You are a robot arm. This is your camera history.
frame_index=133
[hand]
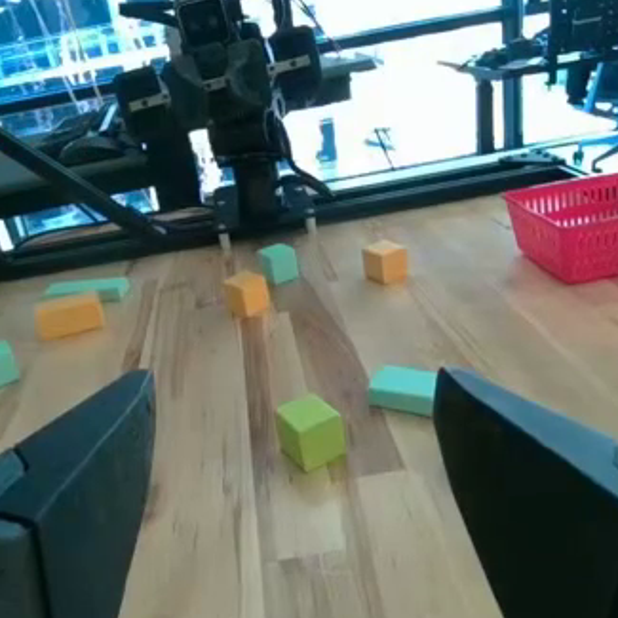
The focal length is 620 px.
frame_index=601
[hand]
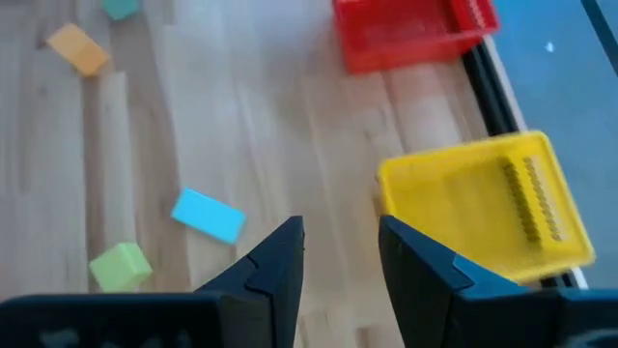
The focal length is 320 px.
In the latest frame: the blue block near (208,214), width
0.030 m
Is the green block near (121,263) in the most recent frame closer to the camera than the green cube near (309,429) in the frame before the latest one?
yep
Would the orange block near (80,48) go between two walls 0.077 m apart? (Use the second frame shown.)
yep
